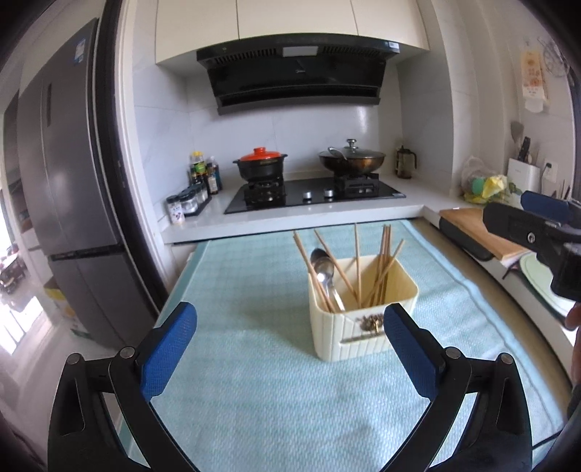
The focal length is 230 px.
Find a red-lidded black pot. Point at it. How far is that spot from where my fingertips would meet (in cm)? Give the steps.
Where the fingertips would meet: at (288, 299), depth: about 13.1 cm
Red-lidded black pot: at (259, 166), depth: about 92.5 cm
Ahead = object depth - fingertip depth = 92.5 - 13.1 = 79.4 cm
Right of the fingertips: about -12.7 cm
Down from the fingertips: about -35.4 cm
Total distance = sqrt(ahead^2 + right^2 + down^2) = sqrt(79.4^2 + (-12.7)^2 + (-35.4)^2) = 87.9 cm
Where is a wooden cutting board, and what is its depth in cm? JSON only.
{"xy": [467, 220], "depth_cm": 57.0}
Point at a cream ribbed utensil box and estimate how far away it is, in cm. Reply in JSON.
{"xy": [340, 338], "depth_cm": 30.6}
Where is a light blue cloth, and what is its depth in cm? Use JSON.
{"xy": [249, 399], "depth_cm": 28.8}
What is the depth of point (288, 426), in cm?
24.2
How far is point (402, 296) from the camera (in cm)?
33.0
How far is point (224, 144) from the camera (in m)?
1.177
